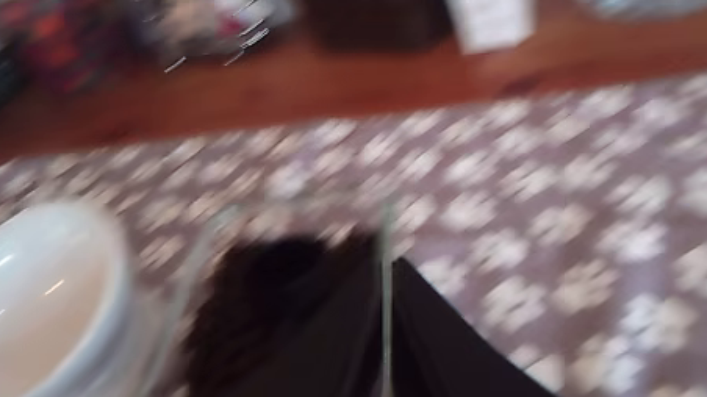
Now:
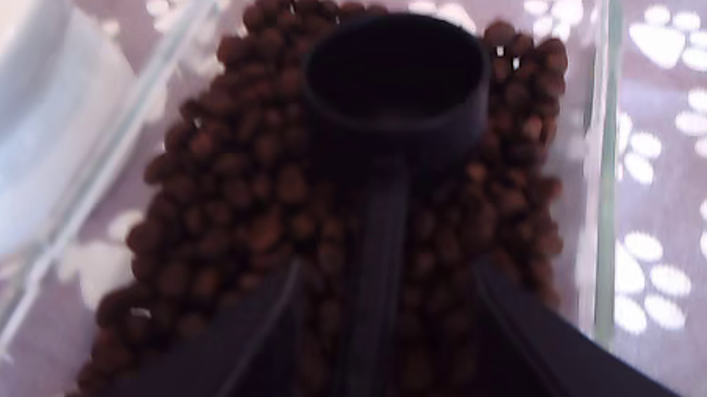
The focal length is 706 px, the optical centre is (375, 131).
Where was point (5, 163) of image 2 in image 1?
[112, 371]
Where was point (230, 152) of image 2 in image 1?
[222, 328]
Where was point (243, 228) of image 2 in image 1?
[233, 361]
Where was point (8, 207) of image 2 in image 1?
out of view
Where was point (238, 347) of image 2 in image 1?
on the gripper
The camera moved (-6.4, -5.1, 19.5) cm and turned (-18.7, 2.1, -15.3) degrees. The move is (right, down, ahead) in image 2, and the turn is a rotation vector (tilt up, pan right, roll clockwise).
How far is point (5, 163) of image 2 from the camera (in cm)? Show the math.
Same point in image 1: (112, 371)
Lens distortion: small
With the camera's turn undone = (112, 371) rotated by (18.7, -2.1, 15.3) degrees = (70, 58)
Disparity in y = 58 - 163 = -105 px
Pixels from centre = 58 - 131 = -73 px
Depth = (focal length * move down - pixels from centre * move ahead) / disparity = (706 * (-5.1) - (-73) * 19.5) / (-105) = (-3600.6 - (-1423.5)) / (-105) = -2177.1 / (-105) = 20.7 cm
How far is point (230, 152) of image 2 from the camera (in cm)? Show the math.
Same point in image 1: (222, 328)
Lens distortion: small
With the camera's turn undone = (222, 328) rotated by (18.7, -2.1, 15.3) degrees = (184, 46)
Disparity in y = 46 - 152 = -106 px
Pixels from centre = 46 - 131 = -85 px
Depth = (focal length * move down - pixels from centre * move ahead) / disparity = (706 * (-5.1) - (-85) * 19.5) / (-106) = (-3600.6 - (-1657.5)) / (-106) = -1943.1 / (-106) = 18.3 cm
